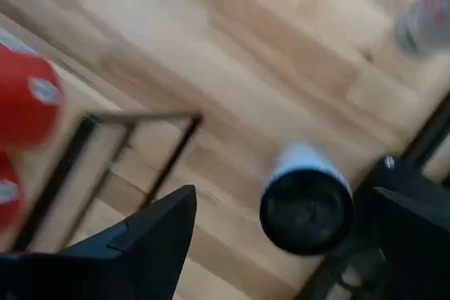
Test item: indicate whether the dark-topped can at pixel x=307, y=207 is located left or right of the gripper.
Right!
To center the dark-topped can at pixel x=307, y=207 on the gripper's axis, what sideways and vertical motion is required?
Shift 15 millimetres right and 34 millimetres down.
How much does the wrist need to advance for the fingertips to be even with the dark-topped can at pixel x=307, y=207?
Something like 44 millimetres.
